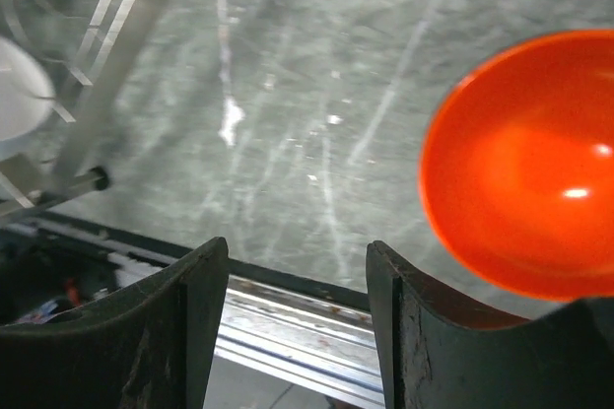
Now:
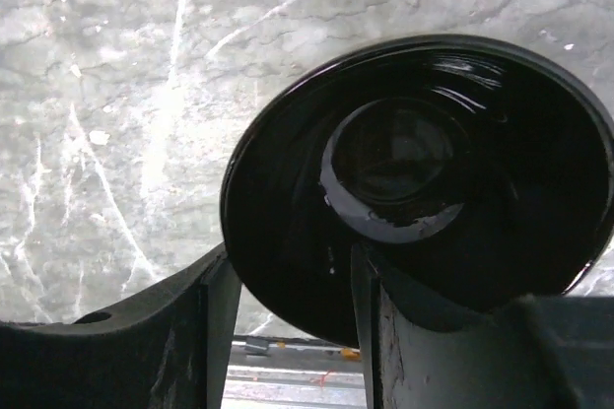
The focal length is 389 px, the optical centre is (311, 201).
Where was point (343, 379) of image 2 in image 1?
hidden
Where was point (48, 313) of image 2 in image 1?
[246, 252]
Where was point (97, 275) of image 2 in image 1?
[292, 224]
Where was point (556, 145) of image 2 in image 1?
out of view
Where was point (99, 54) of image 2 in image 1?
[353, 66]
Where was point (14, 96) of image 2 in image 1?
[292, 88]
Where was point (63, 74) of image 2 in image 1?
[327, 77]
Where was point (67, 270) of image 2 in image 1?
[273, 217]
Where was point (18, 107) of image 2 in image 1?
[291, 96]
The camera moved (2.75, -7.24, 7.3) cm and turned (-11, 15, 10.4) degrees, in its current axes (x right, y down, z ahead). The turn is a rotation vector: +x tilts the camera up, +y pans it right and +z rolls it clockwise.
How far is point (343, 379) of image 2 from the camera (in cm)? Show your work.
In image 1: hidden, so can't triangulate
Depth ≈ 26.6 cm
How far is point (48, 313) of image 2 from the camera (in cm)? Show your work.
In image 1: (246, 252)
Lens distortion: small
Corrected for the turn = (246, 252) rotated by (11, -15, -10.4) degrees = (140, 199)
Disparity in y = 199 − 313 = -114 px
Pixels from centre = 199 − 201 = -2 px
Depth = (focal length × move down − pixels from centre × move ahead) ÷ disparity = (389 × (-7.24) − (-2) × 7.3) ÷ (-114) = (-2816.36 − (-14.6)) ÷ (-114) = -2801.76 ÷ (-114) = 24.6 cm
